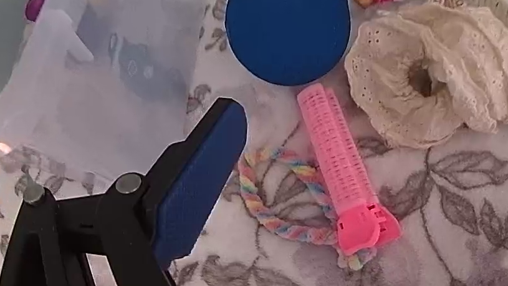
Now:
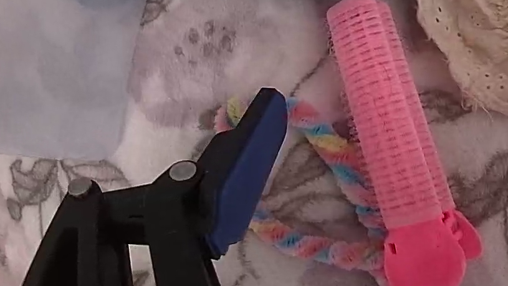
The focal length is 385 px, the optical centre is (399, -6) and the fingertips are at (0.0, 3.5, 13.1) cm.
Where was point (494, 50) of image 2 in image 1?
[400, 109]
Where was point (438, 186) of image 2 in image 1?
[363, 187]
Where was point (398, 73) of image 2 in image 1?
[338, 127]
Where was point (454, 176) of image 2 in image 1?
[383, 188]
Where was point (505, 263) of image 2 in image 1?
[426, 245]
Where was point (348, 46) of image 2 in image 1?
[309, 114]
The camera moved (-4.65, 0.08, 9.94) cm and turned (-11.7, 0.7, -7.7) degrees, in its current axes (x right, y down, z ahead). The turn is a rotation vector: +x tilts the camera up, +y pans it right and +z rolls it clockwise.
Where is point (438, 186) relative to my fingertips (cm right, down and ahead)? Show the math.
Match in image 1: (363, 187)
Lens distortion: too large to triangulate
Depth ≈ 11.7 cm
Right of the camera ≈ 1.3 cm
Down from the camera ≈ 6.4 cm
Offset = (right, down, depth) - fingertips = (1.3, 6.4, 11.7) - (0.0, 3.5, 13.1) = (1.3, 2.9, -1.4) cm
Between the fingers? no
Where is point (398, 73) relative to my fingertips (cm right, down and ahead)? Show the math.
Match in image 1: (338, 127)
Lens distortion: too large to triangulate
Depth ≈ 13.4 cm
Right of the camera = (x - centre x) * depth / focal length = (398 - 399) * 13.4 / 385 = 0.0 cm
Down from the camera = (y - centre y) * depth / focal length = (73 - (-6)) * 13.4 / 385 = 2.7 cm
Offset = (right, down, depth) - fingertips = (0.0, 2.7, 13.4) - (0.0, 3.5, 13.1) = (0.0, -0.8, 0.3) cm
Between the fingers? maybe
